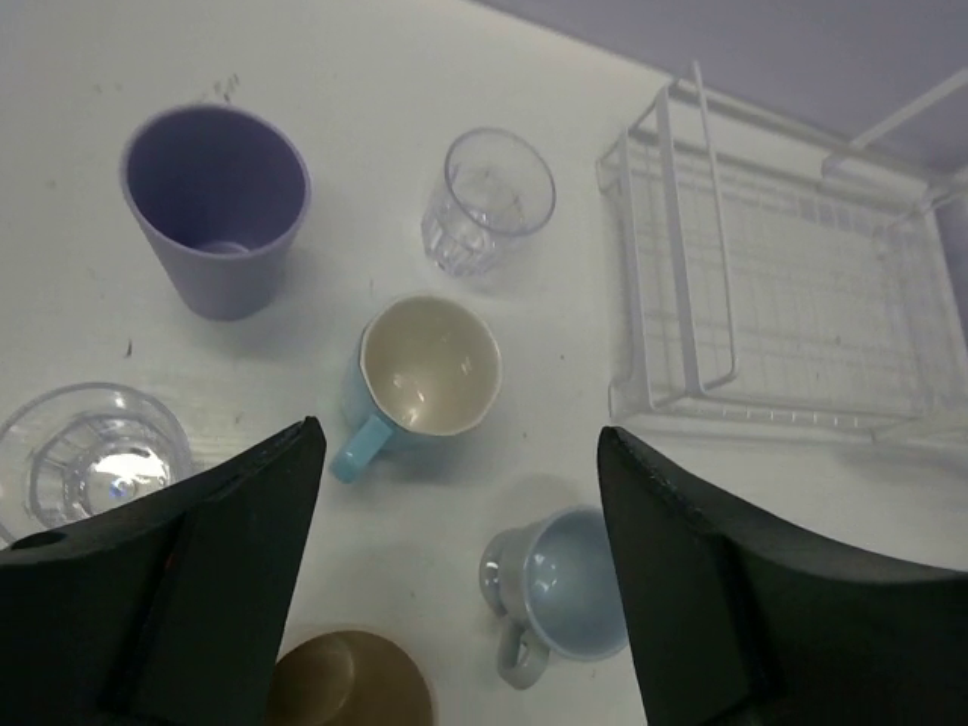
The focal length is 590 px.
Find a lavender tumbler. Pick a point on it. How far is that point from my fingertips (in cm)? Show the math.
Where the fingertips would meet: pixel (458, 437), depth ≈ 14.9 cm
Lavender tumbler: pixel (217, 204), depth ≈ 37.3 cm
Ahead = object depth - fingertip depth = 37.3 - 14.9 = 22.4 cm
Right of the fingertips ≈ -16.2 cm
Down from the fingertips ≈ -12.0 cm
Straight-line distance = √(ahead² + right² + down²) = √(22.4² + (-16.2)² + (-12.0)²) = 30.1 cm
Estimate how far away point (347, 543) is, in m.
0.391
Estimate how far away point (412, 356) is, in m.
0.379
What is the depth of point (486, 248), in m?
0.434
